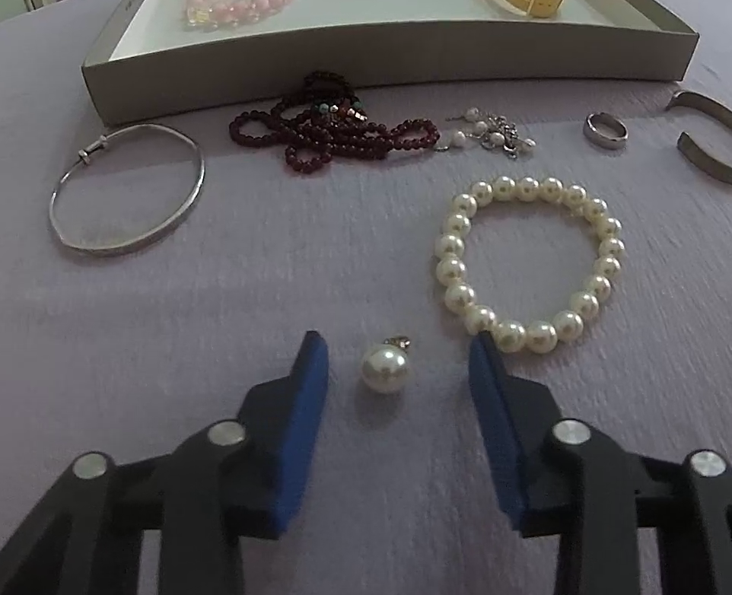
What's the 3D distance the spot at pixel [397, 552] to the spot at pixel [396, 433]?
Roughly 3.2 cm.
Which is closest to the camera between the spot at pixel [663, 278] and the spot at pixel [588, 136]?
The spot at pixel [663, 278].
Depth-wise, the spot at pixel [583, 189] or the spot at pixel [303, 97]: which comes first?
The spot at pixel [583, 189].
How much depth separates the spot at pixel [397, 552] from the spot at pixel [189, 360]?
Roughly 2.7 cm.
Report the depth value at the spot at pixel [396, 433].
Roughly 12.2 cm.
